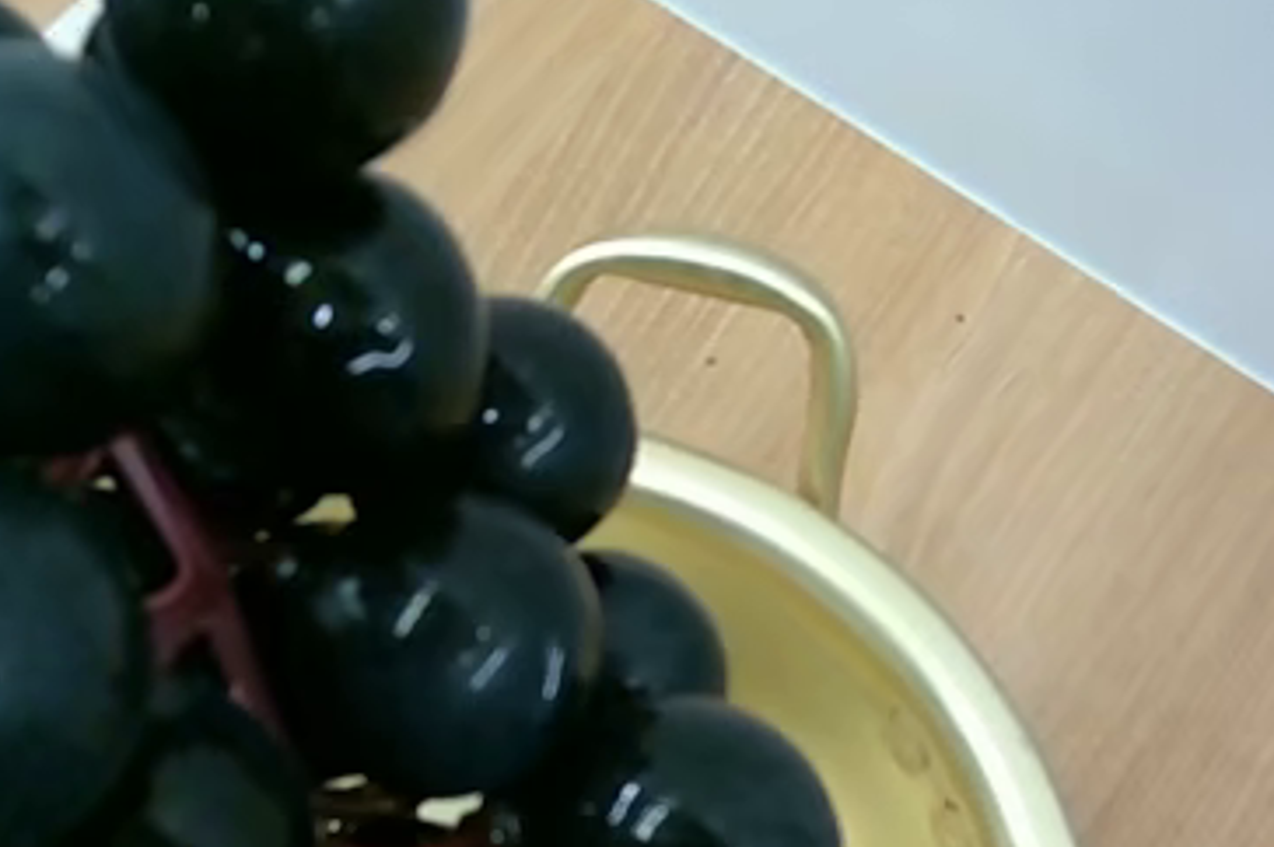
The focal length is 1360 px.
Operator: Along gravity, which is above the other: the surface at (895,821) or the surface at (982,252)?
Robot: surface at (895,821)
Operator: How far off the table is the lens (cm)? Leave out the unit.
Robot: 26.3
